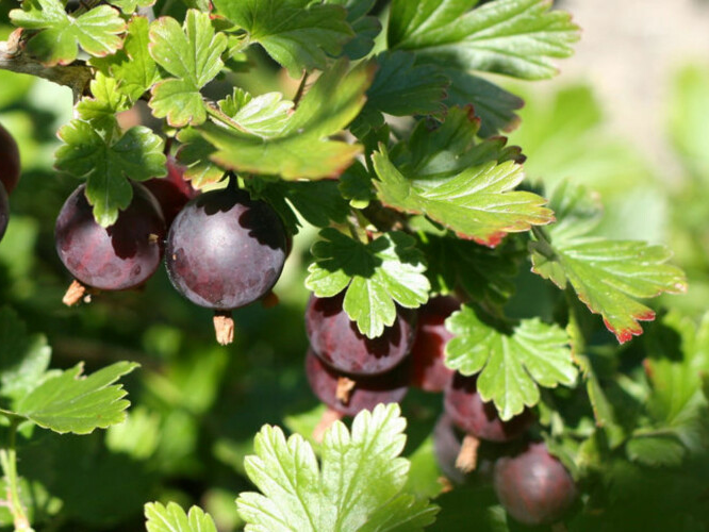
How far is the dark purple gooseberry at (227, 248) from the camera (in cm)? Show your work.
Endpoints: (228, 185), (228, 311)
Physical size ≈ 2.1 cm
Apparent size = 311 - 185 = 126 px
Focal length ≈ 3150 px
Depth = focal length · physical size / apparent size = 3150 · 2.1 / 126 = 52.5 cm
